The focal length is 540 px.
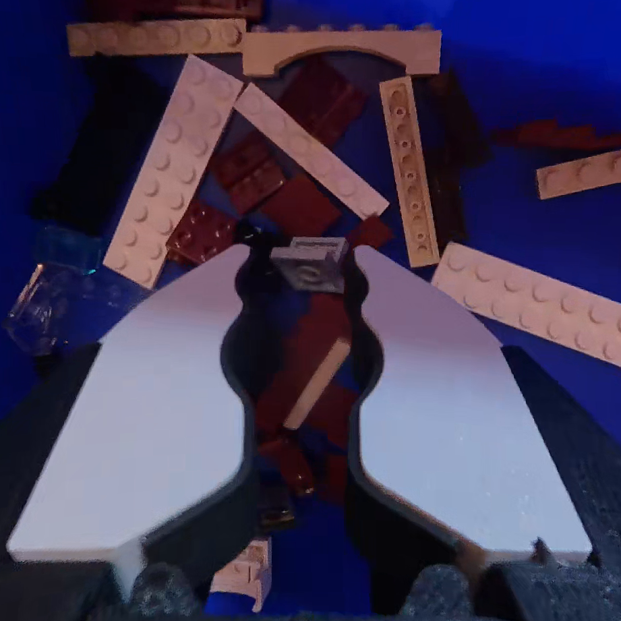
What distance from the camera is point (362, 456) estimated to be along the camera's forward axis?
0.247 feet

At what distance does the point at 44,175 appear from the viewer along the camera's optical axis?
0.149 meters

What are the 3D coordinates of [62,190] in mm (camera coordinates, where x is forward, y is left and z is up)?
(151, 70, 34)

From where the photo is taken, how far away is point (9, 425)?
78 mm

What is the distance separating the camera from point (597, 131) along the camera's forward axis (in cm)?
13.3

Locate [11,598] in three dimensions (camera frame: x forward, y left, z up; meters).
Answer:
(0.059, 0.032, -0.031)

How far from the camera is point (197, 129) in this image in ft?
0.471

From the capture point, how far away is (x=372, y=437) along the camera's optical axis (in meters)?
0.078

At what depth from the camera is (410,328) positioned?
0.326ft

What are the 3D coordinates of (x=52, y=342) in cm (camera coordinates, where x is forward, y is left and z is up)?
(16.8, 8.0, -0.9)

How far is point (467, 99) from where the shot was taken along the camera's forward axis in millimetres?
137

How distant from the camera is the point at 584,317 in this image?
147 millimetres
